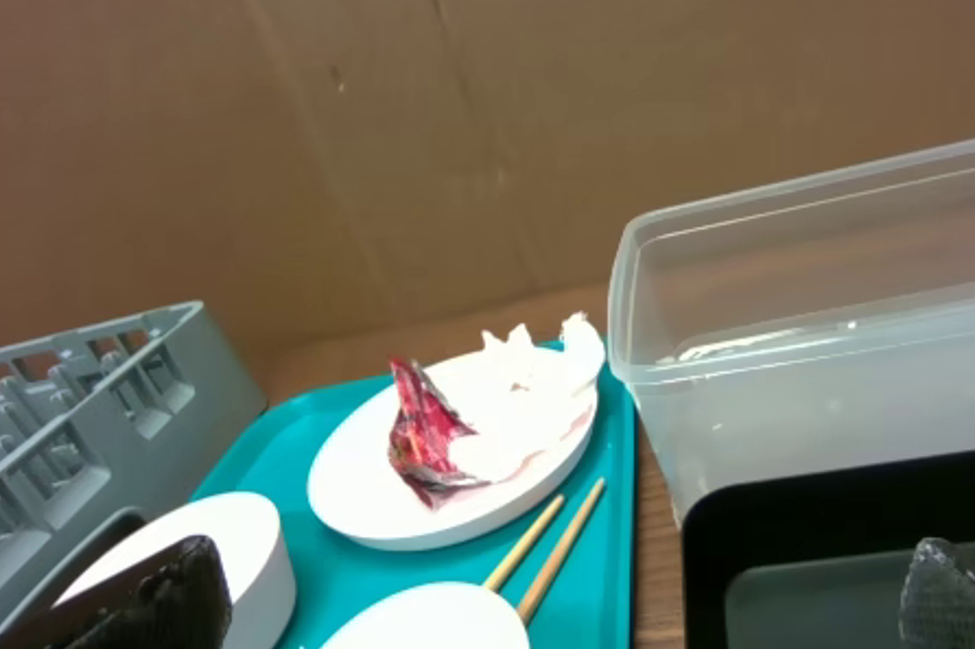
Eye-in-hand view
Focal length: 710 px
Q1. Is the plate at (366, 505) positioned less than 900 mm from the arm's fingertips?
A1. yep

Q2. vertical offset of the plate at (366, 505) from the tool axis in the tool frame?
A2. down 206 mm

